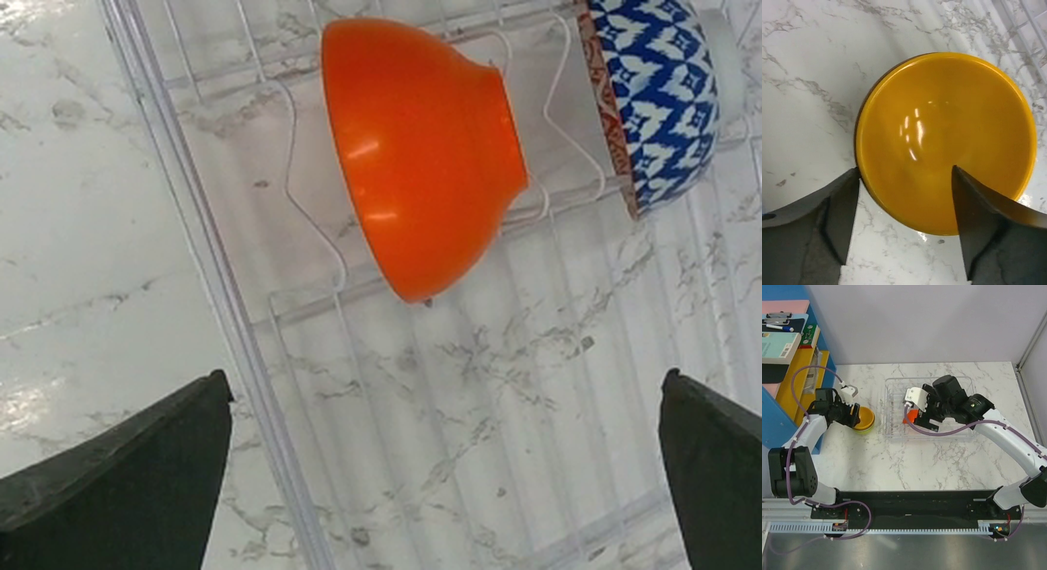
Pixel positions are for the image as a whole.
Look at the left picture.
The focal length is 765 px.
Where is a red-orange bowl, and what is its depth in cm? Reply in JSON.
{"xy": [415, 147], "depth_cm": 25.4}
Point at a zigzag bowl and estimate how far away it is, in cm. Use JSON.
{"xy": [650, 88], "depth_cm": 29.3}
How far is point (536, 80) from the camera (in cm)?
40.7
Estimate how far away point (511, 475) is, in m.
0.427
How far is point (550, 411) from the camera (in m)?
0.434
